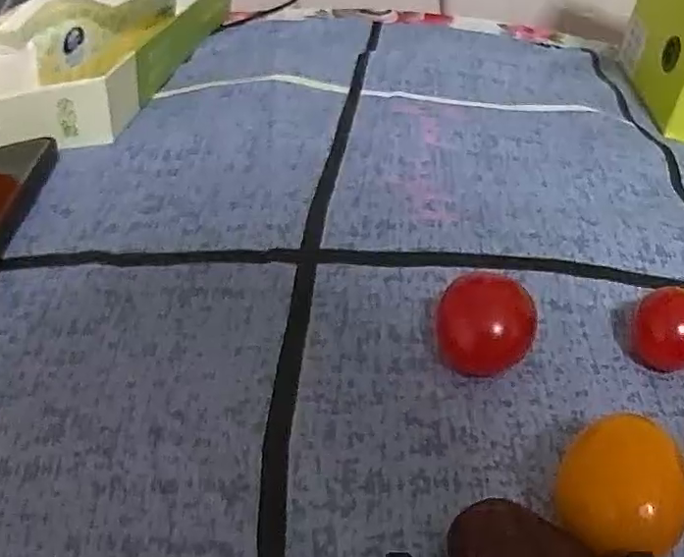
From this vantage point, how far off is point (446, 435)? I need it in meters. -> Around 0.148 m.
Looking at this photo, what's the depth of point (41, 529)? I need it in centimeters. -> About 12.9 cm.
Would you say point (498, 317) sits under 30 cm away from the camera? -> Yes.
